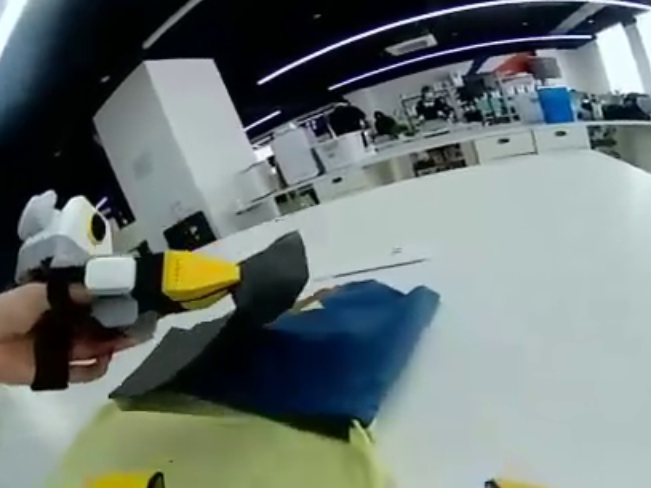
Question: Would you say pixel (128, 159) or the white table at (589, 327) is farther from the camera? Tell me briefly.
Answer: That's pixel (128, 159).

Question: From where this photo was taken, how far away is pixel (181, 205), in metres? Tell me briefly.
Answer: Looks like 2.78 m.

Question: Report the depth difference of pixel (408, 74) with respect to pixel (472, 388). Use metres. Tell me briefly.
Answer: About 5.18 m.

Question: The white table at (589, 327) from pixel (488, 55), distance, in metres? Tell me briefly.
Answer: It comes to 6.33 m.

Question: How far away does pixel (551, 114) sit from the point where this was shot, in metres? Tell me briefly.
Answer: Its depth is about 1.75 m.

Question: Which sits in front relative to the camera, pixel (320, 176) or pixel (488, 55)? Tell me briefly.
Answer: Pixel (320, 176) sits closer.

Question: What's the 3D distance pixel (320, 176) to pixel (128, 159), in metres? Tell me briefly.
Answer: roughly 1.96 m

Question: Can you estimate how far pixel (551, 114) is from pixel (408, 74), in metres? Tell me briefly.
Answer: My estimate is 4.19 m.

